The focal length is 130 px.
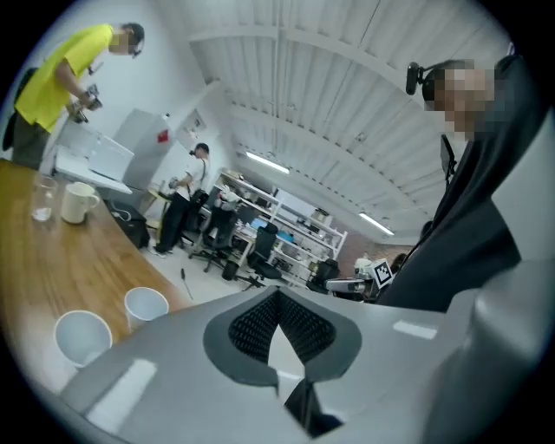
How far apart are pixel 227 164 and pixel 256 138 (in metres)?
1.207

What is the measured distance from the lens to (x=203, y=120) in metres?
1.825

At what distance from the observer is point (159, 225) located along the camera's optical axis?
1527mm

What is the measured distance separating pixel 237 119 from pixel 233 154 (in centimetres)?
124.9

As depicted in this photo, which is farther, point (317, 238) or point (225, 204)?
point (317, 238)

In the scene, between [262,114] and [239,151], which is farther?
[239,151]

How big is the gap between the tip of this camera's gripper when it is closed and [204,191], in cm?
182.1

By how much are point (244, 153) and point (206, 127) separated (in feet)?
5.666

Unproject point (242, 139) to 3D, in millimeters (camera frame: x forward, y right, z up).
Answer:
(3294, -969, 2278)

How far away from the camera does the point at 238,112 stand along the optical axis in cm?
210.2

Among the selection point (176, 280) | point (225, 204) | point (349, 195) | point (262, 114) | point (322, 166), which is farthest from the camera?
point (349, 195)

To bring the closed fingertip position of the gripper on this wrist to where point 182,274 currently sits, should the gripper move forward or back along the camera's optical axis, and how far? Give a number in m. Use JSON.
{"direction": "forward", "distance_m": 1.204}

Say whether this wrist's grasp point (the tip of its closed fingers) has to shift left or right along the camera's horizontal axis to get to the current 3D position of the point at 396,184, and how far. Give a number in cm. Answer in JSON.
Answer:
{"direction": "right", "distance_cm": 230.3}

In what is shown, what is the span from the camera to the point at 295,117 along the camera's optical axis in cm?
190.3

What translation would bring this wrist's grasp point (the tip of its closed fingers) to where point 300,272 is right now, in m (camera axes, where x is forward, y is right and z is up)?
(3.421, 0.666, -1.459)

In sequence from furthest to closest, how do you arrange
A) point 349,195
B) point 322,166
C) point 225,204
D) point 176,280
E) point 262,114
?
point 349,195 → point 322,166 → point 262,114 → point 225,204 → point 176,280

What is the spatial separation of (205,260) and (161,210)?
1.174 metres

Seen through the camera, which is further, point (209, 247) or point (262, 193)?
point (262, 193)

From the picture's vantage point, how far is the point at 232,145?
3.360m

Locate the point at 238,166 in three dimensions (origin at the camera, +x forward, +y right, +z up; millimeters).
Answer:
(4099, -1293, 1796)

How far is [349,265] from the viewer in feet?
13.653

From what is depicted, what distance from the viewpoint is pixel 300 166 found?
3322 millimetres

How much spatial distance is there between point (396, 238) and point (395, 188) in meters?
2.452

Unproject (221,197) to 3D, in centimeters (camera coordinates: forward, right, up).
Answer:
(179.4, -79.7, 32.4)

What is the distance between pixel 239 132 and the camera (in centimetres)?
301.5

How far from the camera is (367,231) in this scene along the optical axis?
3.857 metres

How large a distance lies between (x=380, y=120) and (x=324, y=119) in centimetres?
81.9
